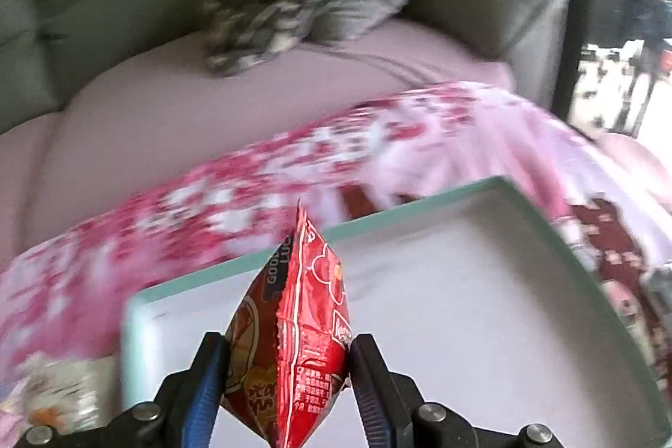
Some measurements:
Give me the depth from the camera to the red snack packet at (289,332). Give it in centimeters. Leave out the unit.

9.4

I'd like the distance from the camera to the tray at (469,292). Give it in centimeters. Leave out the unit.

22.2

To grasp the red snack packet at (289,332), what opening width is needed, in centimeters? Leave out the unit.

3.7

